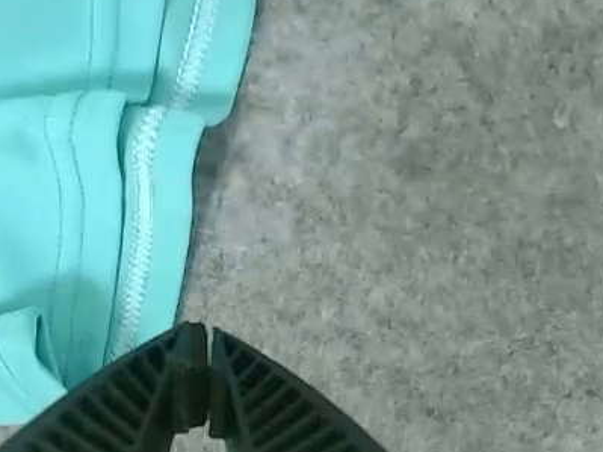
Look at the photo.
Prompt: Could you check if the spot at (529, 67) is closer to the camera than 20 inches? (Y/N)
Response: Y

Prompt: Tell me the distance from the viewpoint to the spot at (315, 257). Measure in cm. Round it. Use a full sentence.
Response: The z-distance from the camera to the spot at (315, 257) is 21 centimeters.

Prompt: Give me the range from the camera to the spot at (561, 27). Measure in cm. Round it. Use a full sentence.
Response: The spot at (561, 27) appears at a camera distance of 21 centimeters.

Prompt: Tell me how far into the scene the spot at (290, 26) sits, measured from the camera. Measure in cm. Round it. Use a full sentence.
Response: In this image, the depth of the spot at (290, 26) is roughly 20 centimeters.

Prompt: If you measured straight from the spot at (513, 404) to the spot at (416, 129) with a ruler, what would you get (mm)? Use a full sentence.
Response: The segment joining the spot at (513, 404) and the spot at (416, 129) has a length of 98 millimeters.

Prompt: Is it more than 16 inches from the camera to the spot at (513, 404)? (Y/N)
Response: N

